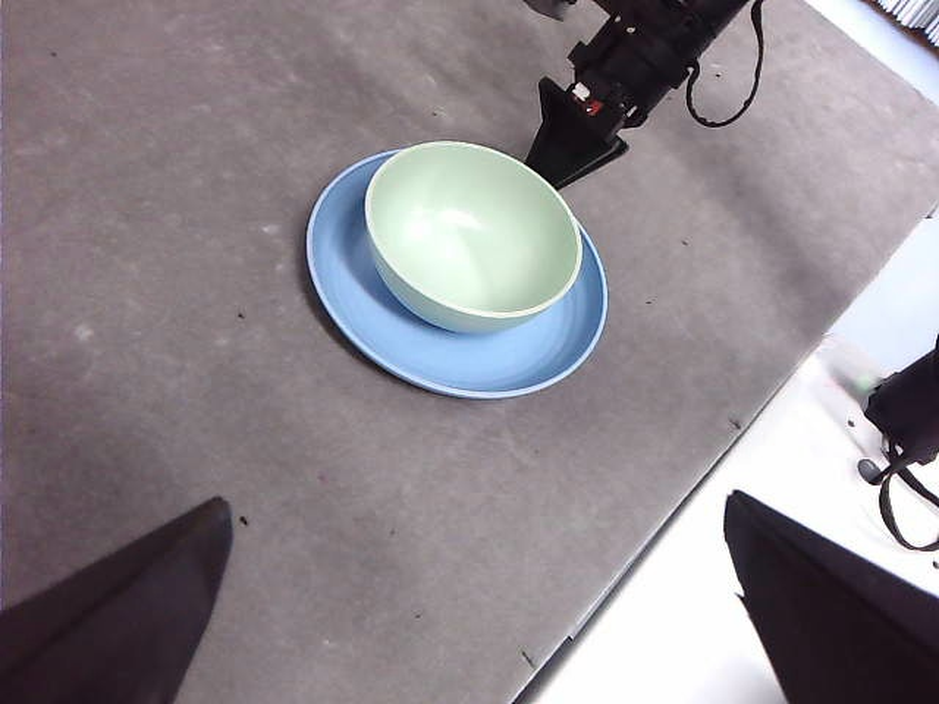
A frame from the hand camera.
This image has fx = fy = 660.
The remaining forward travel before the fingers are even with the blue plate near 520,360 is 29 cm.
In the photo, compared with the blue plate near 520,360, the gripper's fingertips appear lower.
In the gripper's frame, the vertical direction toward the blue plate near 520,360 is down.
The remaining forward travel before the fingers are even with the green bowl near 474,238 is 36 cm.
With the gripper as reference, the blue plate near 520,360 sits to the right.
